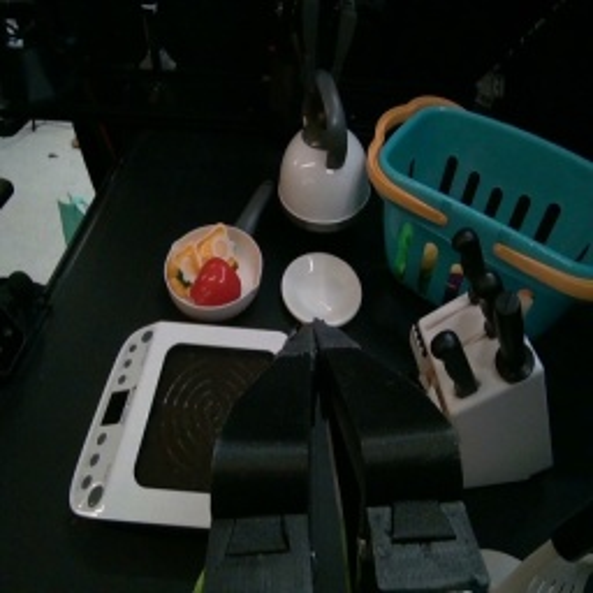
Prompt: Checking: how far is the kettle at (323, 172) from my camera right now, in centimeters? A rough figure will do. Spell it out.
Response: forty-five centimetres

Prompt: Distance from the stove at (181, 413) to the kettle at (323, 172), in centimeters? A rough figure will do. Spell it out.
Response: twenty-seven centimetres

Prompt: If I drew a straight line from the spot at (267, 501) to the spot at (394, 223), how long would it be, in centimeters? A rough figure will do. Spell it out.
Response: thirty-six centimetres

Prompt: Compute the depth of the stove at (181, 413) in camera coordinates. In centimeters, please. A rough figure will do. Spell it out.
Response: thirty-two centimetres

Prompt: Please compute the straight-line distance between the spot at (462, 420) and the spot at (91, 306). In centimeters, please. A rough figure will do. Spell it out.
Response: forty centimetres

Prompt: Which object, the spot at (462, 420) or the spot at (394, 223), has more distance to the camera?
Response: the spot at (394, 223)

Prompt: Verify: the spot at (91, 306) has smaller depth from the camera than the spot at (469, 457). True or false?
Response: false

